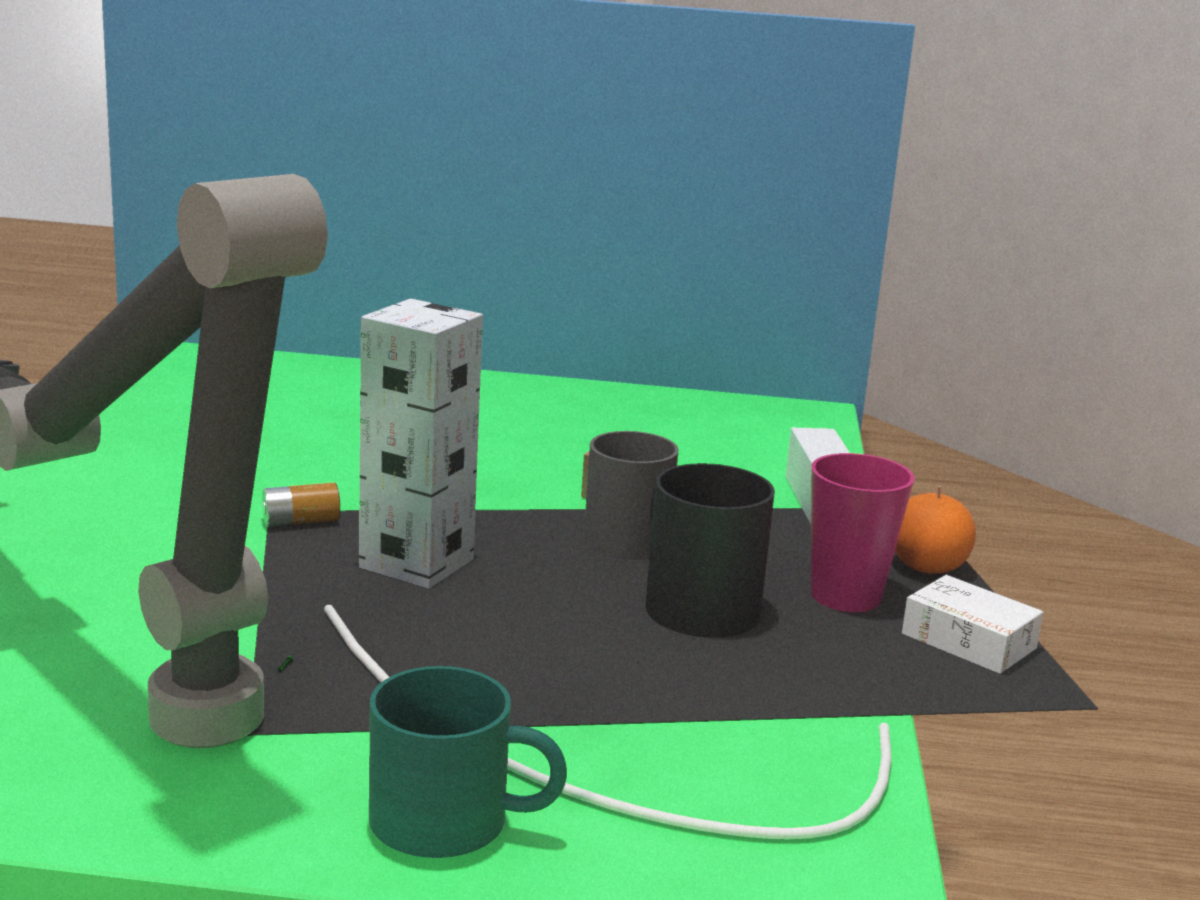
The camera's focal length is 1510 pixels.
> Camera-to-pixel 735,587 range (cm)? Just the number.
113.0
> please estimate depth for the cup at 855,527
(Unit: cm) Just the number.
116.2
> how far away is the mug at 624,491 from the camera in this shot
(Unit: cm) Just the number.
123.9
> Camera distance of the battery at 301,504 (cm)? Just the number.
126.7
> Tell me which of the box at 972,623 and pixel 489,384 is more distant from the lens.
pixel 489,384
